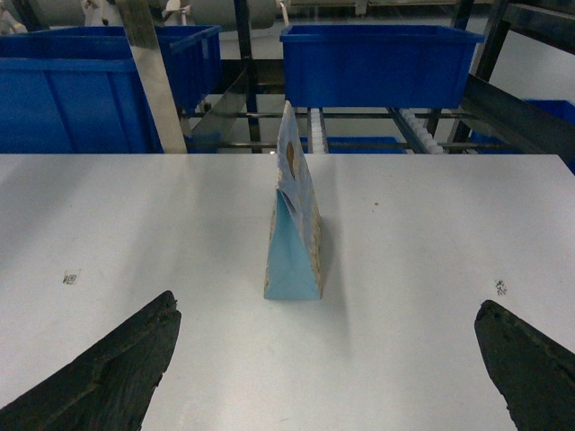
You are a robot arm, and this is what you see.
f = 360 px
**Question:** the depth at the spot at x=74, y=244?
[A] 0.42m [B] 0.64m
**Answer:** [A]

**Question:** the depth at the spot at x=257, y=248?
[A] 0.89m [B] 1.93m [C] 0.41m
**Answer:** [C]

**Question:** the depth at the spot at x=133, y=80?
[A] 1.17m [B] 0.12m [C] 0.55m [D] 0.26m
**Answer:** [C]

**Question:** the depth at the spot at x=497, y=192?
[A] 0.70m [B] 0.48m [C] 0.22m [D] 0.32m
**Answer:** [B]

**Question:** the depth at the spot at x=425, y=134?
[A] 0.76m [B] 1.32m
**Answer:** [A]

